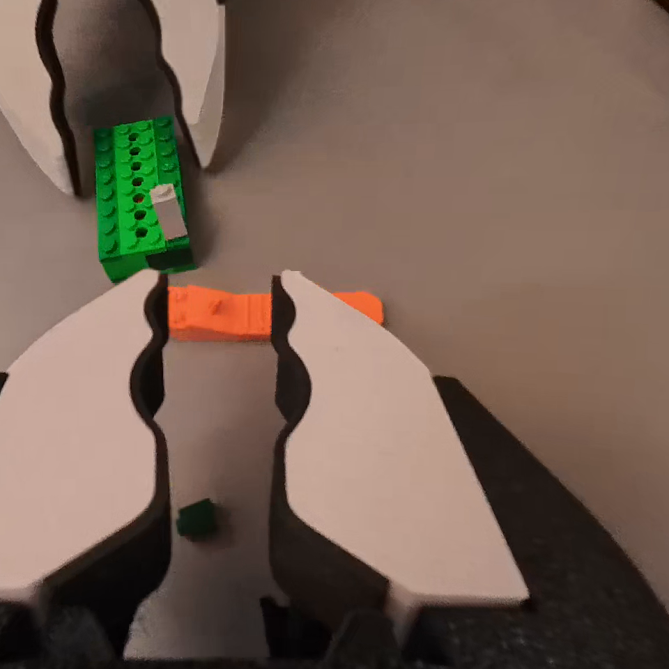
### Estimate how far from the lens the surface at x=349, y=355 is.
The surface at x=349, y=355 sits about 10.2 centimeters away.

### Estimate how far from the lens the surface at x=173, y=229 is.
The surface at x=173, y=229 sits about 18.4 centimeters away.

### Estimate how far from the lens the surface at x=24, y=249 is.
The surface at x=24, y=249 sits about 19.9 centimeters away.

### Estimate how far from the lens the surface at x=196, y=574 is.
The surface at x=196, y=574 sits about 15.4 centimeters away.

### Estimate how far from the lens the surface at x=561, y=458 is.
The surface at x=561, y=458 sits about 17.8 centimeters away.

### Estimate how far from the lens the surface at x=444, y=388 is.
The surface at x=444, y=388 sits about 9.8 centimeters away.

